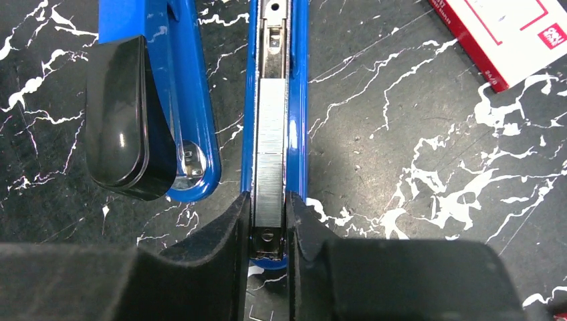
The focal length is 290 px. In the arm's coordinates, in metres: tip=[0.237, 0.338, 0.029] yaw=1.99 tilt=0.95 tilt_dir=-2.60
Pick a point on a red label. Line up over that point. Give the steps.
Red label: pixel (551, 36)
Where the gripper would land: (268, 197)
Offset right in the picture ≈ 0.135 m
Offset up in the picture ≈ 0.075 m
Picture right, in the arm's axes = (cos(yaw), sin(yaw)) = (cos(1.99), sin(1.99)) = (-0.407, 0.913)
Picture up, in the arm's axes = (-sin(yaw), cos(yaw)) = (-0.913, -0.407)
Move = offset right × picture right + offset up × picture up = 0.135 × (-0.407, 0.913) + 0.075 × (-0.913, -0.407) = (-0.123, 0.093) m
New position = tip + move = (0.237, 0.338) + (-0.123, 0.093) = (0.114, 0.431) m
Distance to move = √((-0.123)² + 0.093²) = 0.154 m
Lined up already (within 0.02 m)? 0.154 ≥ 0.02, so no
